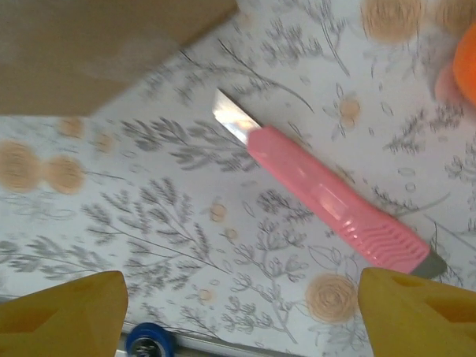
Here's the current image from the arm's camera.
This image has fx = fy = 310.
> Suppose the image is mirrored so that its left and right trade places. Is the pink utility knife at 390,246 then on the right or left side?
Left
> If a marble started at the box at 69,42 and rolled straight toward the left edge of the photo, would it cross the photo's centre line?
No
